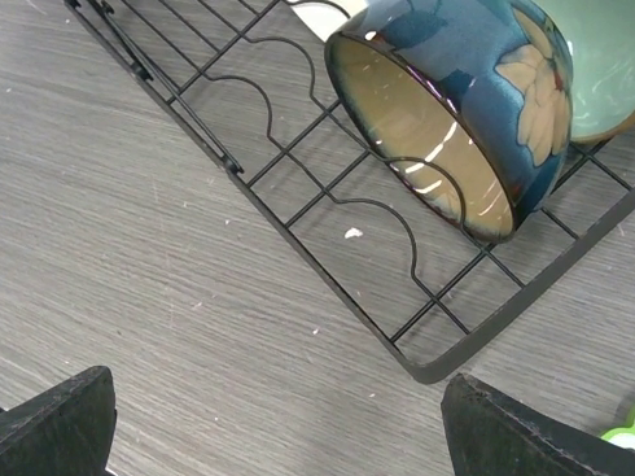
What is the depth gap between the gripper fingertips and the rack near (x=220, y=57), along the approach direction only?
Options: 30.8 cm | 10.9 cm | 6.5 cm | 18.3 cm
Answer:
30.8 cm
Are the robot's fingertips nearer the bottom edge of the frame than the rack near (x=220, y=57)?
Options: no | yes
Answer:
yes
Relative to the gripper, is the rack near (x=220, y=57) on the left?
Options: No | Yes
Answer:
Yes
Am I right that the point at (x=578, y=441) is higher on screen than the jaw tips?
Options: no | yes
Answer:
no
